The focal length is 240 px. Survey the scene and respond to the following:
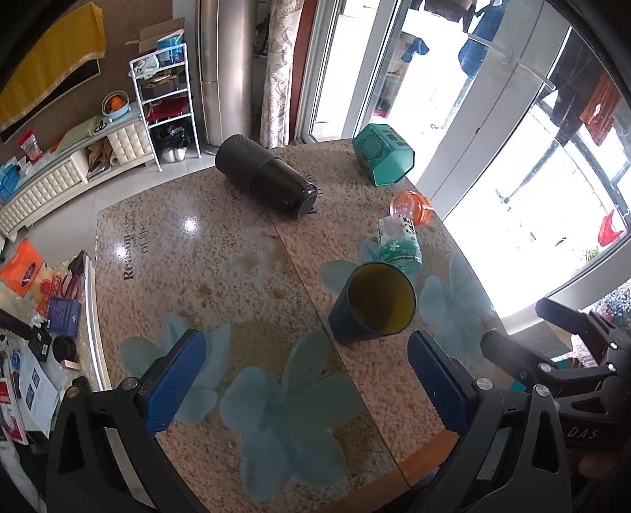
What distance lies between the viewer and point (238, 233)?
366 millimetres

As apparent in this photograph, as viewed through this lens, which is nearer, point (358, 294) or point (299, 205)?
point (358, 294)

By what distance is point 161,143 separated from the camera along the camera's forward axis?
1.29 m

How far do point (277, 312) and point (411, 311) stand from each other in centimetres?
17.5

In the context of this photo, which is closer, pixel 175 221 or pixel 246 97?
pixel 175 221

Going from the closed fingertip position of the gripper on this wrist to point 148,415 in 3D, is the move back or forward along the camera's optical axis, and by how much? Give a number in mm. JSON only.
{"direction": "back", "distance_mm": 77}

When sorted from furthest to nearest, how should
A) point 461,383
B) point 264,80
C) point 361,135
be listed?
point 264,80
point 361,135
point 461,383

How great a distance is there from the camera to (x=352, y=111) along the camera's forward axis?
991 mm

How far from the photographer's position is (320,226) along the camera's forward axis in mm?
394

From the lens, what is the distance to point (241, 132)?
146.3cm

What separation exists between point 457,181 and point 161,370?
2.834 ft

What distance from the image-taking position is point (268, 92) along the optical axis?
1.19 m

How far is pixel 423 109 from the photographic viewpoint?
1508 mm

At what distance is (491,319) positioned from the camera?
364 millimetres

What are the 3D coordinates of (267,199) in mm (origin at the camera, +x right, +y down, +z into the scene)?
(-65, -97, 359)

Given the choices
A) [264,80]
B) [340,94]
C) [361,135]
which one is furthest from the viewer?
[340,94]

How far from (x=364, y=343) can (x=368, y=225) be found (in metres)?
0.20

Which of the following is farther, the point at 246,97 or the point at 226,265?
the point at 246,97

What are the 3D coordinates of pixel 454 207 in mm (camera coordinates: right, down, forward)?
(501, -191, 724)

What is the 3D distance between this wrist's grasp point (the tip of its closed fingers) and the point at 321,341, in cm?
19.3

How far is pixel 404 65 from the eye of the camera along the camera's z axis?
3.855ft

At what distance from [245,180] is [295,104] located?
1.39 metres

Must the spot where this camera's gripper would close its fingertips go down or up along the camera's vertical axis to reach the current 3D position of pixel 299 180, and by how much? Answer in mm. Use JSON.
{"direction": "up", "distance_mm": 157}

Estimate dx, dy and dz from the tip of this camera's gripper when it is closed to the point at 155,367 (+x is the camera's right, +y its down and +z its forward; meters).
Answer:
(-0.059, 0.006, -0.058)

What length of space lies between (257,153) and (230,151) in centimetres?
4.8

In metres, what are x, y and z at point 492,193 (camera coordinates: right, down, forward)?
(0.576, -0.218, 0.584)

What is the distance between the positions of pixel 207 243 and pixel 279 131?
1401 mm
